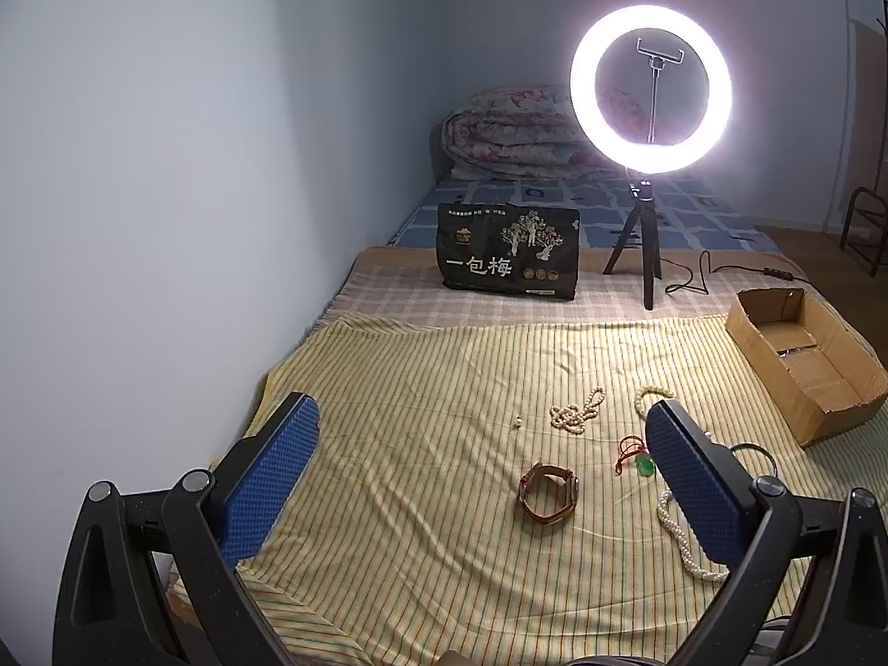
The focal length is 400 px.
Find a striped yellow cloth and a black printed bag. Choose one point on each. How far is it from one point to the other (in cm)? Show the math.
Striped yellow cloth: pixel (400, 551), depth ≈ 29.4 cm
Black printed bag: pixel (503, 248), depth ≈ 64.0 cm
Gap across the image ≈ 32.1 cm
Depth gap = 64.0 − 29.4 = 34.6 cm
Straight-line distance = √(gap across the image² + depth gap²) = √(32.1² + 34.6²) = 47.2 cm
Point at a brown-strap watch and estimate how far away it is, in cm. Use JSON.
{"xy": [539, 470], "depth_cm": 35.4}
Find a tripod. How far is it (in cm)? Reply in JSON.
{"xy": [642, 213], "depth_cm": 59.3}
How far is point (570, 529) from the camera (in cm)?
30.6
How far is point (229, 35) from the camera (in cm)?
34.4
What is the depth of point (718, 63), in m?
0.44
